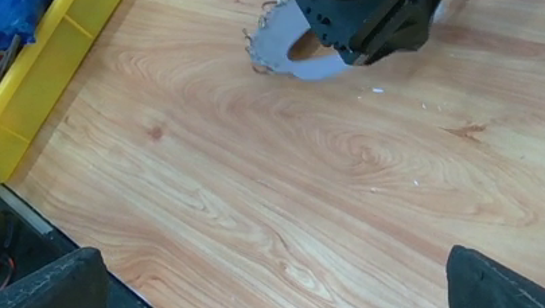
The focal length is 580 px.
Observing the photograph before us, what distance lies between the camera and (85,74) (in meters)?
0.59

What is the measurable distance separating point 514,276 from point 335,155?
0.917 ft

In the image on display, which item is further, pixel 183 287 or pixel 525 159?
pixel 183 287

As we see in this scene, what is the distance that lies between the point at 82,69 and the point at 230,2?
0.590 feet

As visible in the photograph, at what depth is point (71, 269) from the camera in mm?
124

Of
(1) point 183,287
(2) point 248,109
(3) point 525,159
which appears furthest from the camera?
(2) point 248,109

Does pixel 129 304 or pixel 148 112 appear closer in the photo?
pixel 129 304

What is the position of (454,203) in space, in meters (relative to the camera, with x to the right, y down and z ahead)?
(0.106, 0.029, 0.337)

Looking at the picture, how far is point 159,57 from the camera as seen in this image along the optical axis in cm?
54.4

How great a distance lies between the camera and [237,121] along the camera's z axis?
0.46 metres

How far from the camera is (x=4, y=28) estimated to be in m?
0.53

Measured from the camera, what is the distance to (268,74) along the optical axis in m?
0.46

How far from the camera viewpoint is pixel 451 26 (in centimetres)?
39.5

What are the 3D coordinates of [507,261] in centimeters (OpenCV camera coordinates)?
(12.7, 5.8, 30.7)

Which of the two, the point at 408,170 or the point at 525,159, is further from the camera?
the point at 408,170

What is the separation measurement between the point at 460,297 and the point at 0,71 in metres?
0.53

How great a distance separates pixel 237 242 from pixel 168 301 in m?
0.07

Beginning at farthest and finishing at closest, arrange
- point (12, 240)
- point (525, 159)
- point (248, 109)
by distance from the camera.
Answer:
point (12, 240) > point (248, 109) > point (525, 159)

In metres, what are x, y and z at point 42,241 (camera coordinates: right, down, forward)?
(-0.201, 0.077, 0.500)

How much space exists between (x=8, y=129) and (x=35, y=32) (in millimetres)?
96

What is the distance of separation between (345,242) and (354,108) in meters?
0.10

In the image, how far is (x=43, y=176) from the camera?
1.811 ft

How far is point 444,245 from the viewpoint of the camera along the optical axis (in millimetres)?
328
